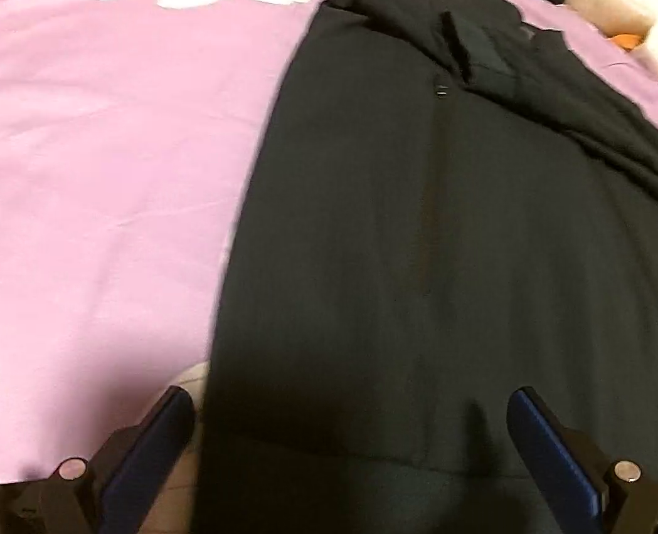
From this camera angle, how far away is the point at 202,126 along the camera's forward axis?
0.177 m

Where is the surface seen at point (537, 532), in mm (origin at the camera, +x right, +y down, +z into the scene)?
(74, 96, 100)

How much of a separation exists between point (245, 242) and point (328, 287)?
0.107ft

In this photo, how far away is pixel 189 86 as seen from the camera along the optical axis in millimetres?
194

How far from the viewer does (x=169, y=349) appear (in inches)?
4.76

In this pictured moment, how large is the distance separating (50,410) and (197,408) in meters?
0.055

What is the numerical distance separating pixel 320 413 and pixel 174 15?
30.3cm

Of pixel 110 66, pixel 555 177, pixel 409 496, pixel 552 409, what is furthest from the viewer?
pixel 555 177

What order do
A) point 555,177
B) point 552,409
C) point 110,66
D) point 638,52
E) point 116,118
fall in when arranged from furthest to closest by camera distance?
1. point 638,52
2. point 555,177
3. point 110,66
4. point 116,118
5. point 552,409

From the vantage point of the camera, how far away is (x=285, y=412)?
107 mm

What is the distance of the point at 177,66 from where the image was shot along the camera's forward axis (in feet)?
0.672

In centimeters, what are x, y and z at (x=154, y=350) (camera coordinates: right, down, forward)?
(-5.9, 2.7, 11.9)

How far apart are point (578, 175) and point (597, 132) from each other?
0.283ft

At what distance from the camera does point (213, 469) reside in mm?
96

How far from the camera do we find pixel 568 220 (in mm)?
204

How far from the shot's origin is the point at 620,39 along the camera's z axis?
568mm

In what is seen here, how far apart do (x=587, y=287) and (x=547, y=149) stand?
0.417 feet

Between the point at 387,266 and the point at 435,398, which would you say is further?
the point at 387,266

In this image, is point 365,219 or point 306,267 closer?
point 306,267

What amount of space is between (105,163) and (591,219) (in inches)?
11.22

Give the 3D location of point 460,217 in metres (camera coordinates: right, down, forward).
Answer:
(0.061, -0.024, 0.173)

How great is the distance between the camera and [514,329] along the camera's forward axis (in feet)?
0.481

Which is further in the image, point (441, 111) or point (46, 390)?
point (441, 111)
